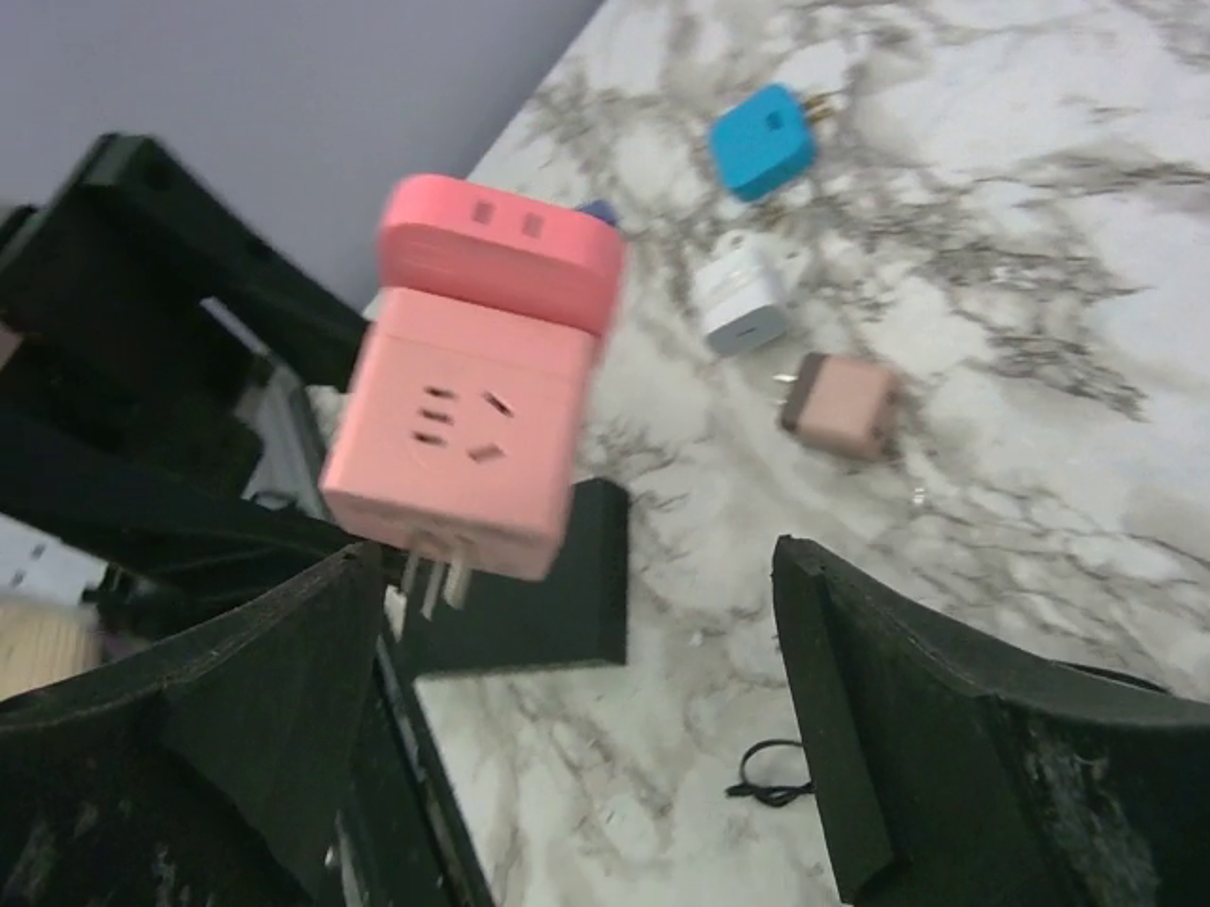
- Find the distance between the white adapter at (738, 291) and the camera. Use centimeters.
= 37.2
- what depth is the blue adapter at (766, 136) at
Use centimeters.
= 43.5
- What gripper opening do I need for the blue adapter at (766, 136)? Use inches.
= 2.9
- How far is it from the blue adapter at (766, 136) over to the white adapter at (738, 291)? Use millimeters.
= 126
